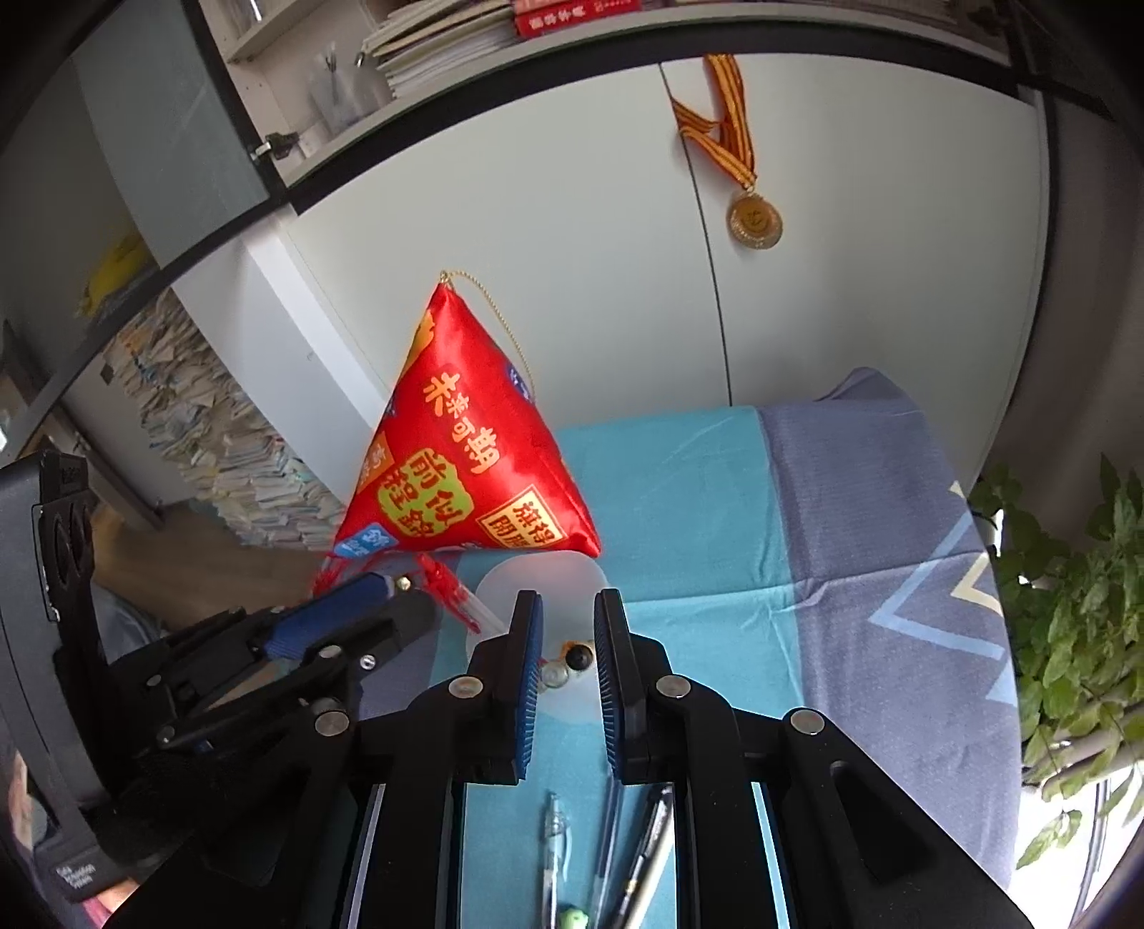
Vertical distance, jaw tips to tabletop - 0.146 meters
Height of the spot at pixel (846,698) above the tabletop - 0.000 meters
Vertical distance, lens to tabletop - 0.261 meters
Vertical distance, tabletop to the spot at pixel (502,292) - 0.077 meters
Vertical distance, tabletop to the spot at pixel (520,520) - 0.052 meters
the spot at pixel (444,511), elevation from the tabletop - 0.078 meters
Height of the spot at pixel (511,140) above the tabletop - 0.257 meters
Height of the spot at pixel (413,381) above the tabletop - 0.148 meters
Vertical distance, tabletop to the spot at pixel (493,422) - 0.109 meters
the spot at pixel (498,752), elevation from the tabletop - 0.187 meters
